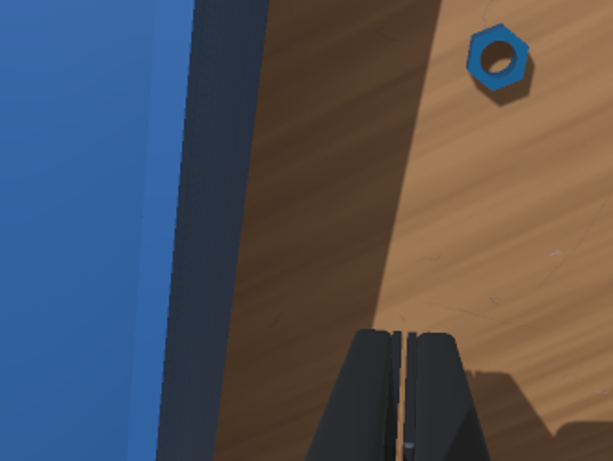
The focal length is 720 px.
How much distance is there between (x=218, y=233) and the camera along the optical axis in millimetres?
119

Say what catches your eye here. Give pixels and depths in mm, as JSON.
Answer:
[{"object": "nut", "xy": [509, 71], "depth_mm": 123}]

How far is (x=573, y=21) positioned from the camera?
0.122m

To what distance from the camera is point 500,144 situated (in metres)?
0.132

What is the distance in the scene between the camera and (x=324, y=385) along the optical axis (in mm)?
158

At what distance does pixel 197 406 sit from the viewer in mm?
132

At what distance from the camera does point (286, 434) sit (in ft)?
0.539

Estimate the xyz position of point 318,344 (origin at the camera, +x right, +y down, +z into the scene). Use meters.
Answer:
(0.003, 0.024, 0.154)

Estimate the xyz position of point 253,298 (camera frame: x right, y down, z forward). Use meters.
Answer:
(-0.011, 0.014, 0.151)

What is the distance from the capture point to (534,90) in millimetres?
128

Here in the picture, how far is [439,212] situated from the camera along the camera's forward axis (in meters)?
0.139
